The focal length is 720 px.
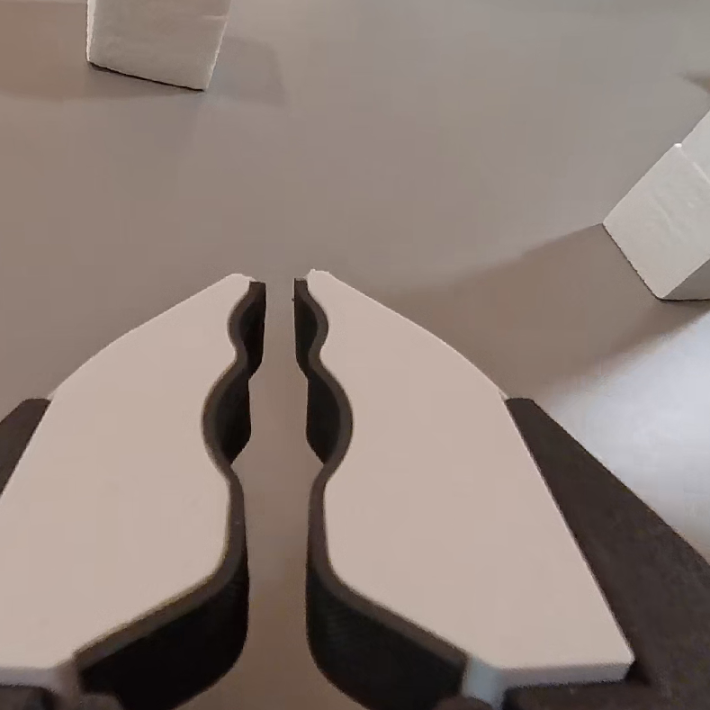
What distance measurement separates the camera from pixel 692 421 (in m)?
0.291

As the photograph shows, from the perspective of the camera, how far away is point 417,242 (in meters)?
0.290

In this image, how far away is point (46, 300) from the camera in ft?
0.670

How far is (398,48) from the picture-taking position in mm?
383

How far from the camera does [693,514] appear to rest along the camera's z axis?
261mm

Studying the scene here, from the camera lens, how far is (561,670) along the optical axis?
6.7 centimetres

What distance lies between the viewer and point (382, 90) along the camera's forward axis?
35.2 centimetres

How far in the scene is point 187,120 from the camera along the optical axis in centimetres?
27.9

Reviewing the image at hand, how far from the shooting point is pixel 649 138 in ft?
1.423
